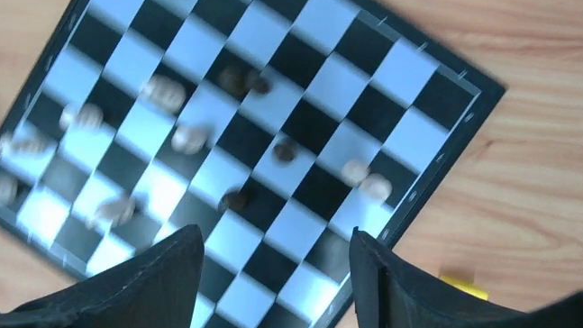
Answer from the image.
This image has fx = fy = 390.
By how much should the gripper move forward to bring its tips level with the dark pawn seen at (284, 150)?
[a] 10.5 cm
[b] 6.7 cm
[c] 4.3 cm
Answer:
a
